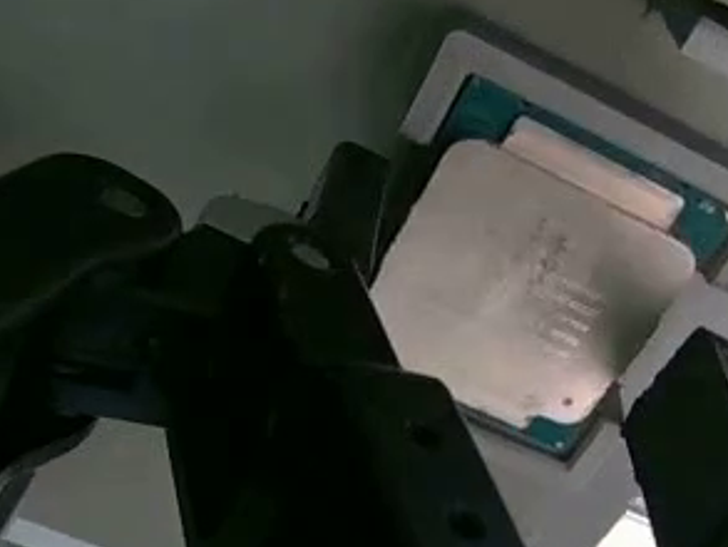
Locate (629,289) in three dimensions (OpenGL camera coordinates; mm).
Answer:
(41, -2, -149)

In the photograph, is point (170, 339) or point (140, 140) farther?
point (140, 140)

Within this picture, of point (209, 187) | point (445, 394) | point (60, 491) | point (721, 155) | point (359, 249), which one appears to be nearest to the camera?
point (445, 394)

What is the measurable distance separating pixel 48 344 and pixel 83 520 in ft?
0.405

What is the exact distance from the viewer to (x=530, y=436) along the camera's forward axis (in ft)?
0.554

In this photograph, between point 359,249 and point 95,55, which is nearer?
point 359,249

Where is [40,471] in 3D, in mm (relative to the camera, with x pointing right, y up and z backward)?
(-64, -40, -200)

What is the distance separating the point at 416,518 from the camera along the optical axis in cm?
7.4

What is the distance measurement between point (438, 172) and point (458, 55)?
17 mm

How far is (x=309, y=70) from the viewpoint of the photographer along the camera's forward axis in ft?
0.505

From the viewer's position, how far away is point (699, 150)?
0.142 metres

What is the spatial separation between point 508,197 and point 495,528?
0.245 ft

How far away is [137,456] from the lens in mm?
195

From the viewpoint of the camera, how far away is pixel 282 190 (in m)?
0.164

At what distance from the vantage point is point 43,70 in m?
0.160

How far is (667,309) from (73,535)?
5.20 inches

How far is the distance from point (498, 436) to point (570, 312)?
30 millimetres

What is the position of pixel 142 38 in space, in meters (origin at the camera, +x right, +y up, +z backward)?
(-0.033, 0.035, -0.155)

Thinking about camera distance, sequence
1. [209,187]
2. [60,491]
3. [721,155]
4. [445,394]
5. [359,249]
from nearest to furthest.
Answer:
[445,394] → [359,249] → [721,155] → [209,187] → [60,491]

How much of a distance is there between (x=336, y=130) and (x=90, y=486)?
93 mm

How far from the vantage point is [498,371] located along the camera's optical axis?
0.160 metres

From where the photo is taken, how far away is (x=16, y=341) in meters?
0.086

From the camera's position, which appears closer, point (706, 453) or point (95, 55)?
point (706, 453)
